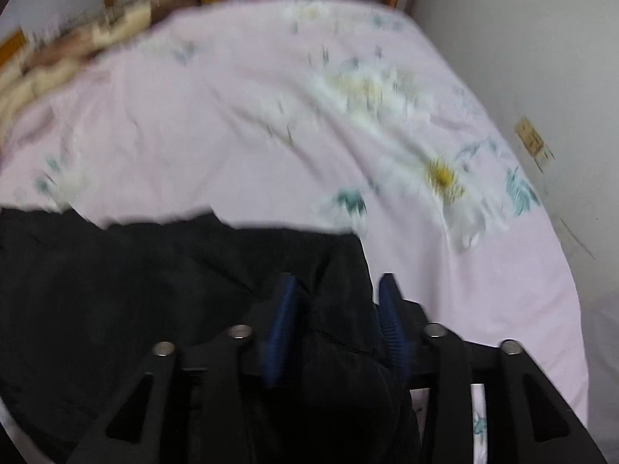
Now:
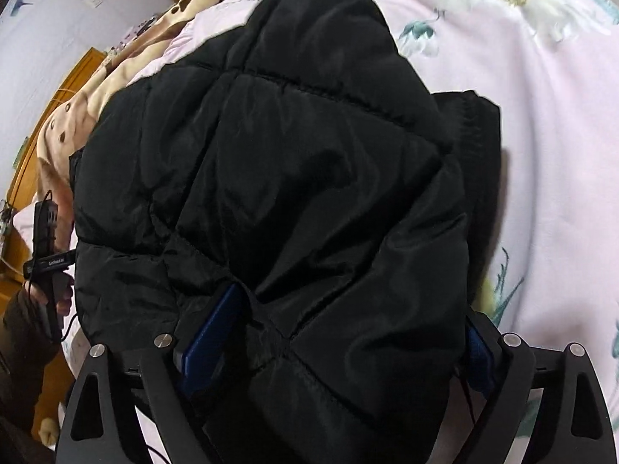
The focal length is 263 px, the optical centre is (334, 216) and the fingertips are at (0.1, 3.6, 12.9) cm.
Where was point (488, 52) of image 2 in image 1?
[407, 244]
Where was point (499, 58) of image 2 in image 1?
[414, 254]
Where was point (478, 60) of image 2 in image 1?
[396, 249]
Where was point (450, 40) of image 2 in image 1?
[377, 220]
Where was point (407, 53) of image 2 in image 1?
[338, 226]
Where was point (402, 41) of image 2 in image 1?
[336, 212]
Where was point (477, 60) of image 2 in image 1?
[395, 249]
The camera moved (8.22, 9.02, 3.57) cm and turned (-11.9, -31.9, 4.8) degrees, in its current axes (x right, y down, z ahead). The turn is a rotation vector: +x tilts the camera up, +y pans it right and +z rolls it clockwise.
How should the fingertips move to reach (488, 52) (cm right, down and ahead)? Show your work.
In image 1: (407, 244)
Lens distortion: too large to triangulate
Depth ≈ 13.7 cm
Right of the camera ≈ 11.1 cm
Down from the camera ≈ -11.8 cm
From the fingertips = (right, down, depth) - fingertips = (11.1, -11.8, 13.7) - (0.1, 3.6, 12.9) = (11.0, -15.4, 0.8) cm
Between the fingers? no
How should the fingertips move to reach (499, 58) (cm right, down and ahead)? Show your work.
In image 1: (414, 254)
Lens distortion: too large to triangulate
Depth ≈ 12.9 cm
Right of the camera ≈ 11.3 cm
Down from the camera ≈ -10.8 cm
From the fingertips = (right, down, depth) - fingertips = (11.3, -10.8, 12.9) - (0.1, 3.6, 12.9) = (11.2, -14.4, 0.0) cm
Between the fingers? no
